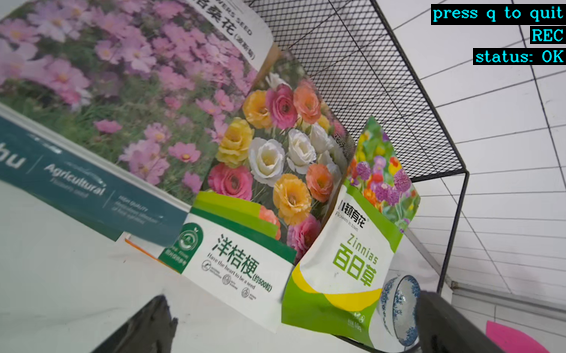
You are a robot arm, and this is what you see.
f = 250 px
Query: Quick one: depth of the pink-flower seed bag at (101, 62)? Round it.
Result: 13 centimeters.
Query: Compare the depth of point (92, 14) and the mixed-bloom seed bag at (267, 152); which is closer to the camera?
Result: Point (92, 14).
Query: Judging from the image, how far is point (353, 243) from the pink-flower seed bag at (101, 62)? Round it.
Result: 21 centimeters.
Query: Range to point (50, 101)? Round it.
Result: 11 centimeters.
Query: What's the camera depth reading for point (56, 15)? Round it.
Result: 12 centimeters.
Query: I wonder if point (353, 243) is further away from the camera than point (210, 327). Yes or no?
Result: No.
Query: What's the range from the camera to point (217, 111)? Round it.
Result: 16 centimeters.
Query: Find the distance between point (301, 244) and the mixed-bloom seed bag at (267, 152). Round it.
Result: 8 centimeters.
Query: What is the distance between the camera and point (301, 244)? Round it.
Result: 21 centimeters.
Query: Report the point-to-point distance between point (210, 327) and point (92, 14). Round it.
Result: 32 centimeters.
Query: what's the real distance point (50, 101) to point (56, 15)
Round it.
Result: 4 centimeters.
